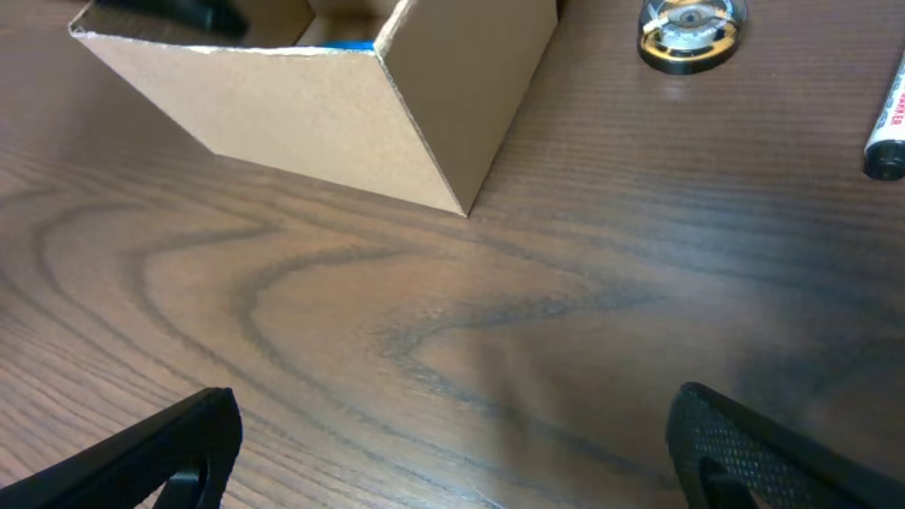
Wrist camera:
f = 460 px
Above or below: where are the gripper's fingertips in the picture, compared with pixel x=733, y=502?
above
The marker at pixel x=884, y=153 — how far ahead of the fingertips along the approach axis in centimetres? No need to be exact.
9
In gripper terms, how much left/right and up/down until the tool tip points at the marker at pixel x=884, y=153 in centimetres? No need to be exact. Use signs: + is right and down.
(16, -4)
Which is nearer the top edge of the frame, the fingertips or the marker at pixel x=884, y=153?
the marker at pixel x=884, y=153
